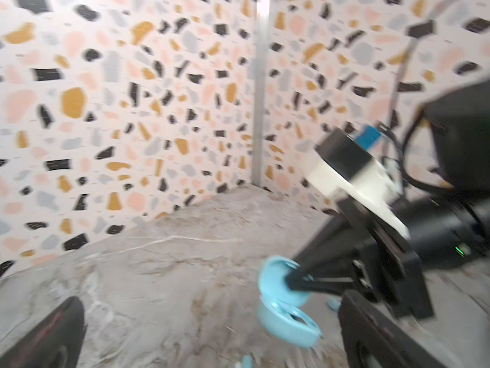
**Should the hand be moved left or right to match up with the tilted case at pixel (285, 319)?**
Right.

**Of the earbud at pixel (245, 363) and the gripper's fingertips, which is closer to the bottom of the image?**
The earbud at pixel (245, 363).

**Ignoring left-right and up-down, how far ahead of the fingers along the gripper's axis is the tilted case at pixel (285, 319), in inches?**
3.2 inches.

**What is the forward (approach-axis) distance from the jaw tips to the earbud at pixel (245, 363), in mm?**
140 millimeters.

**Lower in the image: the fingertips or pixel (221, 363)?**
Pixel (221, 363).

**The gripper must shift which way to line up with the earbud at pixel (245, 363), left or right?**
Right.

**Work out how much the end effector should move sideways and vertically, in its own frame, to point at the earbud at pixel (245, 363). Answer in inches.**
1.9 inches right / 12.4 inches down.

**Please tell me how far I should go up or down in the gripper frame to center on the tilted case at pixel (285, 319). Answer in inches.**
5.3 inches down.

